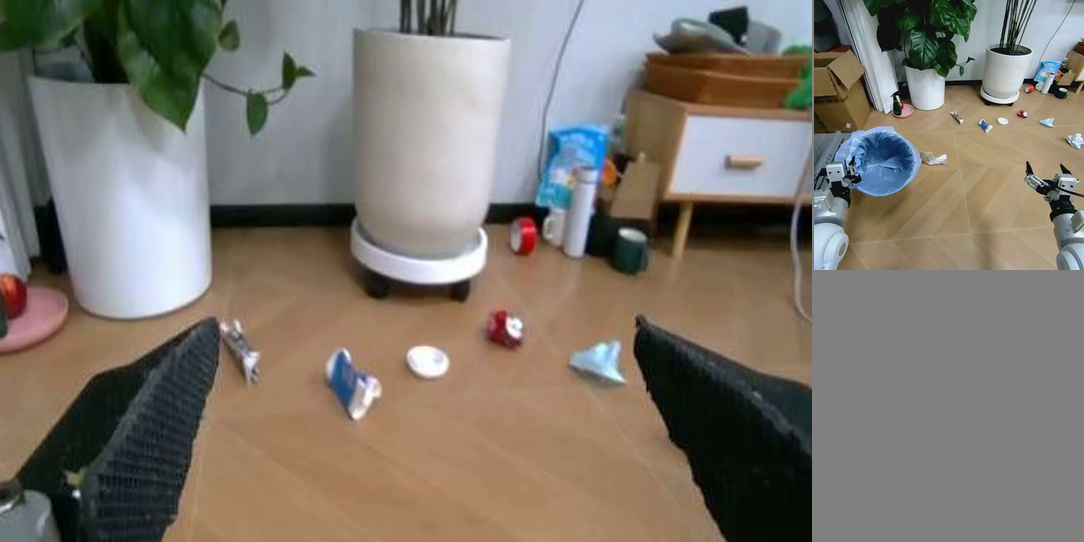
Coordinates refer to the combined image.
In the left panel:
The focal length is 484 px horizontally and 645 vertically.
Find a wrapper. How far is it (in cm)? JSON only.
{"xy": [353, 384], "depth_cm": 94.7}
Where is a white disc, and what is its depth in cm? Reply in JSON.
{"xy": [425, 359], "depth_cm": 108.1}
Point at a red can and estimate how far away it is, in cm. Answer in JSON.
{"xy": [503, 327], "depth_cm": 114.3}
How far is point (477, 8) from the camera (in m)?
1.54
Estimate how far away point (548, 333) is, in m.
1.23
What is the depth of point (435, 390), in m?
1.02
